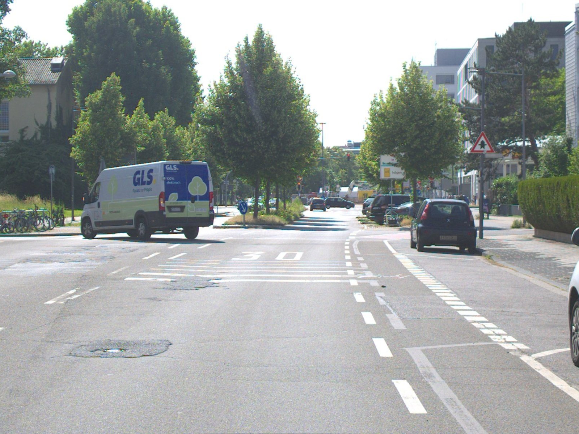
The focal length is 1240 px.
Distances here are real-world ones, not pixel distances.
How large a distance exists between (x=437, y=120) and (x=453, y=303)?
143ft

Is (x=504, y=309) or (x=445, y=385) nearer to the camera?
(x=445, y=385)

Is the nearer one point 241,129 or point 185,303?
point 185,303

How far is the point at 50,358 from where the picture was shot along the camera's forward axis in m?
11.4

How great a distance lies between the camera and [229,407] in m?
8.92

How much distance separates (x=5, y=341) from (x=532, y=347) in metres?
5.36

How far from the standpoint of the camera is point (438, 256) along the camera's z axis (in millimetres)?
30379

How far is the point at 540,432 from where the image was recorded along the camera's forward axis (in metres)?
8.08

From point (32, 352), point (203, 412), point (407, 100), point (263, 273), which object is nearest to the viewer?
point (203, 412)

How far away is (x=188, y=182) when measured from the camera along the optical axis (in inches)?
1567

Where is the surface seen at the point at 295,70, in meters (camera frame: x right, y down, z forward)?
(0.31, -7.25, 61.91)

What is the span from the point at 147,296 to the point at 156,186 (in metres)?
22.5

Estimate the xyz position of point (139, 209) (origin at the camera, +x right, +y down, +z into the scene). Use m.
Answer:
(-5.01, -0.23, 41.46)

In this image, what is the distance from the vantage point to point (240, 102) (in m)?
61.8

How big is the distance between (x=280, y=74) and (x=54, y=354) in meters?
50.6

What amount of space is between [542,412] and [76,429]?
3276 millimetres

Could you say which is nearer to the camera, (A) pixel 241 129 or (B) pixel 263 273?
(B) pixel 263 273

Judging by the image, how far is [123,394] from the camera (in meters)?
9.50

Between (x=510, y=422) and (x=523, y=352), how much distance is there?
3994 mm

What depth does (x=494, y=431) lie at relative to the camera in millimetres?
8091

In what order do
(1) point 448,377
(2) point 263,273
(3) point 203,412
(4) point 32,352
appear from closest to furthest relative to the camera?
(3) point 203,412
(1) point 448,377
(4) point 32,352
(2) point 263,273

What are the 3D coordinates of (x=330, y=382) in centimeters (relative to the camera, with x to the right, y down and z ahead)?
(34, 135, 1017)

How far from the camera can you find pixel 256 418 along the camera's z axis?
846 cm
